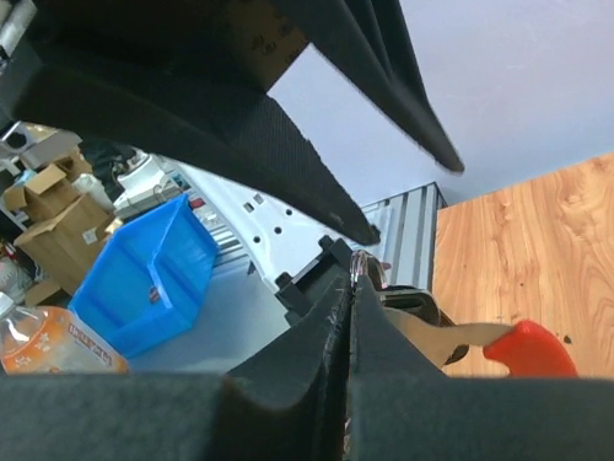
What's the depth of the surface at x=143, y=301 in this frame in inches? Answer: 35.9
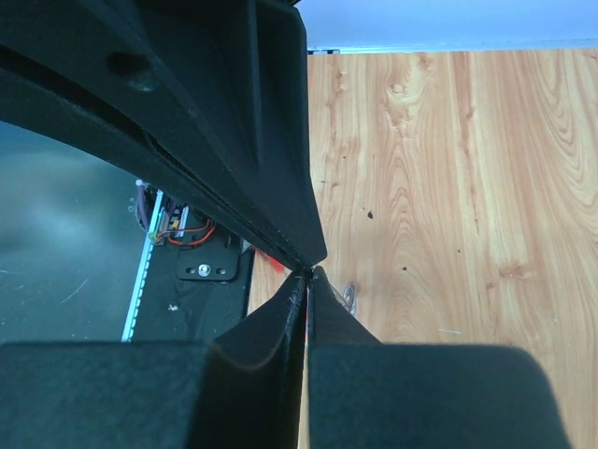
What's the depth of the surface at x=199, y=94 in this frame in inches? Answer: 4.0
